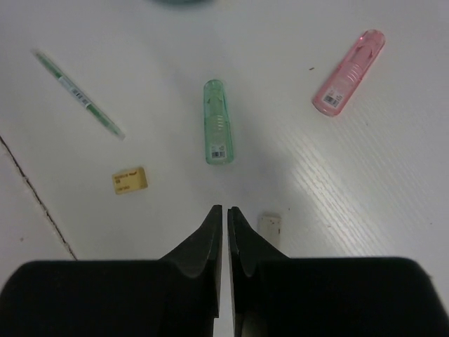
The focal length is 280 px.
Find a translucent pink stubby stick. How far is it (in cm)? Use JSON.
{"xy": [340, 86], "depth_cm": 24.9}
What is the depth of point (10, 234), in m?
0.329
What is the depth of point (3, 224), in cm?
33.0
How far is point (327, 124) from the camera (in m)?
0.263
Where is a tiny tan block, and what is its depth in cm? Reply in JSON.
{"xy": [130, 180], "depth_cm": 29.0}
